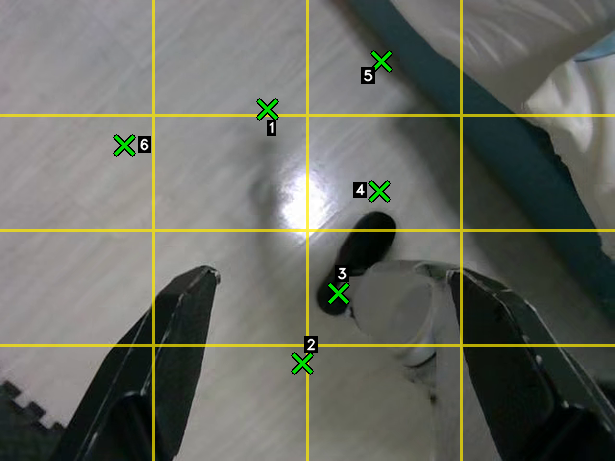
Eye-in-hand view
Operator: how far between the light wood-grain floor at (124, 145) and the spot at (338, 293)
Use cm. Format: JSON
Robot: {"answer_cm": 43.4}
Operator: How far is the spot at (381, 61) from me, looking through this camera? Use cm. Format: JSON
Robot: {"answer_cm": 63.7}
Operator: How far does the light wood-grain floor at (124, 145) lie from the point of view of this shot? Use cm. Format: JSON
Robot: {"answer_cm": 65.8}
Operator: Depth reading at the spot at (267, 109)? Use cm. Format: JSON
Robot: {"answer_cm": 64.5}
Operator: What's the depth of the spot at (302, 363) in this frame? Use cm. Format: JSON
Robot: {"answer_cm": 67.1}
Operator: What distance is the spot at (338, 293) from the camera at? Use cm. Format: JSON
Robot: {"answer_cm": 63.0}
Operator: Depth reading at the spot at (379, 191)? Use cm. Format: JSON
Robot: {"answer_cm": 64.5}
